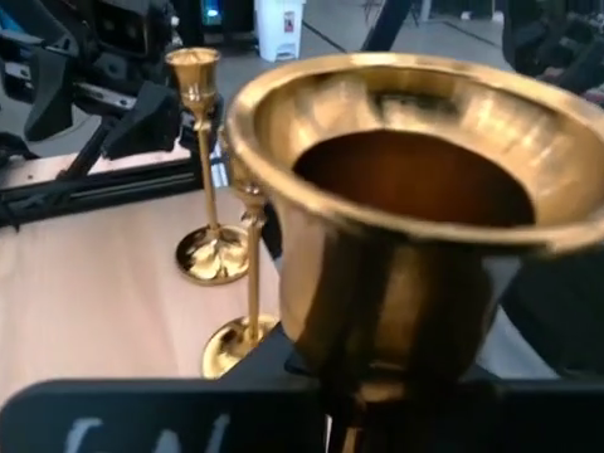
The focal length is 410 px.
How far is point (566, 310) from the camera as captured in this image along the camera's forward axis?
1.855 feet

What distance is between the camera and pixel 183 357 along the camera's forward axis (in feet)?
0.864

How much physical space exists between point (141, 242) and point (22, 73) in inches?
6.65

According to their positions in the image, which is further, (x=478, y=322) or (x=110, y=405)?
(x=478, y=322)

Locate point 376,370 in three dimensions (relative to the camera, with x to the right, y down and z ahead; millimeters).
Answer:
(12, 23, 64)

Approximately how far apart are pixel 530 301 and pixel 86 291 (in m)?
0.587

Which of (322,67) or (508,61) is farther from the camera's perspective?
(508,61)

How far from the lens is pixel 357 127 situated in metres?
0.091

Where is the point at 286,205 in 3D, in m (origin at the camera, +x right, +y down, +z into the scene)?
(-0.002, -0.003, 0.055)

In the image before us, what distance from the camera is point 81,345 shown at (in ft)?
0.875

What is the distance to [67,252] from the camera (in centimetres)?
33.3

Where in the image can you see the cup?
(351,427)

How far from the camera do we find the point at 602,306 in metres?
0.543

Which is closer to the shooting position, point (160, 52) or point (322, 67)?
point (322, 67)

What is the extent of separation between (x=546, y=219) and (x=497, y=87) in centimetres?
3.1

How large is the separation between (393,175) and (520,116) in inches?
1.11

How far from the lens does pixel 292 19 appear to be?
364.7cm

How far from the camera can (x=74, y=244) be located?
34.0 centimetres
